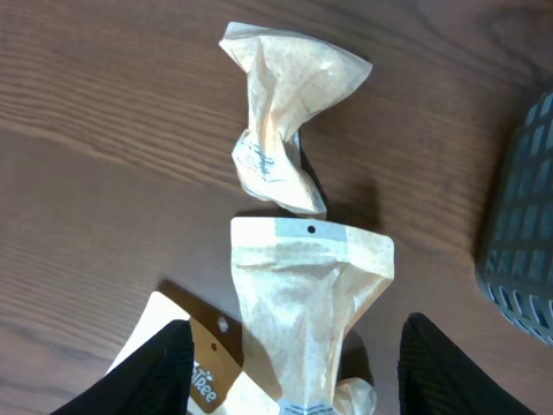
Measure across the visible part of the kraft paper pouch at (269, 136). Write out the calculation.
Physical size ≈ 15.5 cm
Endpoints: (251, 193), (301, 35)
Apparent size = √((301 - 251)² + (193 - 35)²) = 166 px
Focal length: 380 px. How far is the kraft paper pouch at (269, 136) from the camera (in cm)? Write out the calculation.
Depth = focal length × physical size / apparent size = 380 × 15.5 / 166 = 35.5 cm
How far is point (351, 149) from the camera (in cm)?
38.2
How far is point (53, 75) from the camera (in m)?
0.395
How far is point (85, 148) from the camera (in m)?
0.388
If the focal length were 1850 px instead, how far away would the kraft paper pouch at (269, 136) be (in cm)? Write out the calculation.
Depth = focal length × physical size / apparent size = 1850 × 15.5 / 166 = 172.7 cm
